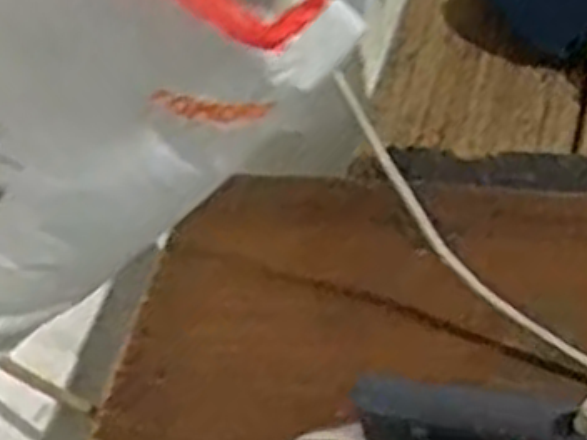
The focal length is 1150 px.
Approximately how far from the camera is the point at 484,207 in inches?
32.65

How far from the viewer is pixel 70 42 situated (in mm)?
418

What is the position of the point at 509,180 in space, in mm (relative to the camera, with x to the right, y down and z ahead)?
(159, -29, 835)

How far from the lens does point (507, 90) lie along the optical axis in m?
0.921

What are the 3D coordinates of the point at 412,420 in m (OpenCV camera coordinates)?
(0.067, 0.112, 0.631)

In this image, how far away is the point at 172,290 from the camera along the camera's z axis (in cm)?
85.1

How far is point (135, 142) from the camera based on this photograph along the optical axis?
18.09 inches

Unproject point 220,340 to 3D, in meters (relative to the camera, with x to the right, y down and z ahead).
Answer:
(-0.049, 0.086, 0.820)

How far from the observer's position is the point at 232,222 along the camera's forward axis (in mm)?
877

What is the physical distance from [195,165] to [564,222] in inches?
16.06

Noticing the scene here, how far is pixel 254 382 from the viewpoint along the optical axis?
798 mm

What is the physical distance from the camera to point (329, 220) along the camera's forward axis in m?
0.855

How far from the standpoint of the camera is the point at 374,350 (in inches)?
31.01
